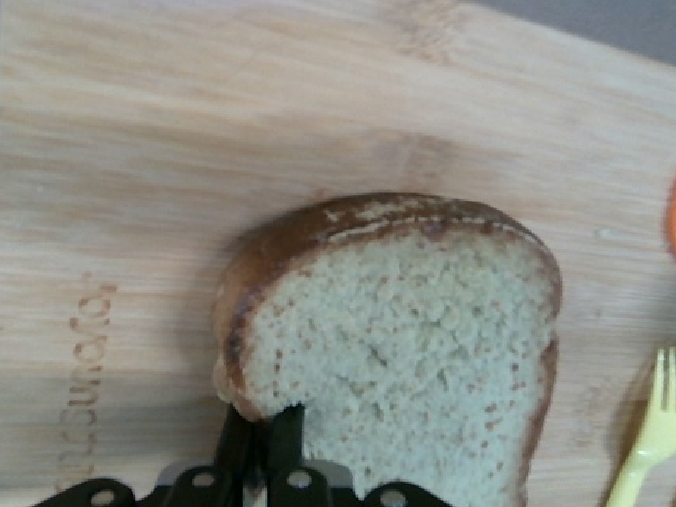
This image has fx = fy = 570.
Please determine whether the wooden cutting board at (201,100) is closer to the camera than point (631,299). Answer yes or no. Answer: yes
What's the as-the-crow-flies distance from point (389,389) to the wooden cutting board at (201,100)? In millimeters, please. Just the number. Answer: 88
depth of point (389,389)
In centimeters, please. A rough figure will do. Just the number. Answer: 15
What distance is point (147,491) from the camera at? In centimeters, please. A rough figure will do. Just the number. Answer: 17
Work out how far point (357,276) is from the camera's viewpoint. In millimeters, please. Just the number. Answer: 139
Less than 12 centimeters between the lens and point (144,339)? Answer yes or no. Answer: no
